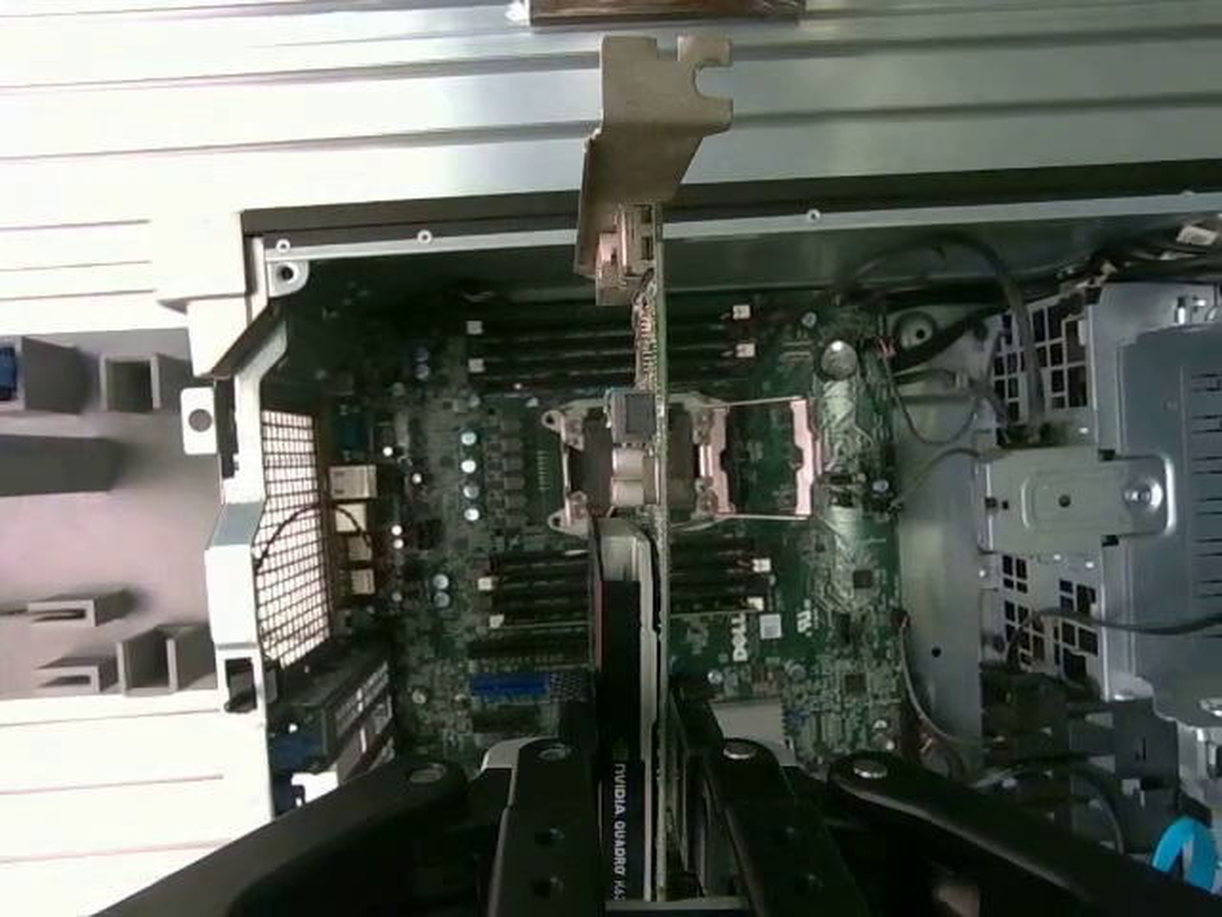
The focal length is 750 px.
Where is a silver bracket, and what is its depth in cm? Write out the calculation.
Location: (1066, 497)
Endpoints: (978, 502), (1167, 496)
Size in the image = sqrt((1167 - 978)^2 + (502 - 496)^2) = 189 px
Real size: about 8.9 cm
Distance = focal length * real size / size in the image = 750 * 8.9 / 189 = 35.3 cm
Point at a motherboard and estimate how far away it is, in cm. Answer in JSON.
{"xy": [478, 402], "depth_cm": 40.6}
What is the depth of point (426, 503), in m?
0.413
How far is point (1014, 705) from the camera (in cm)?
35.2
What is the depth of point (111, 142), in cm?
42.5
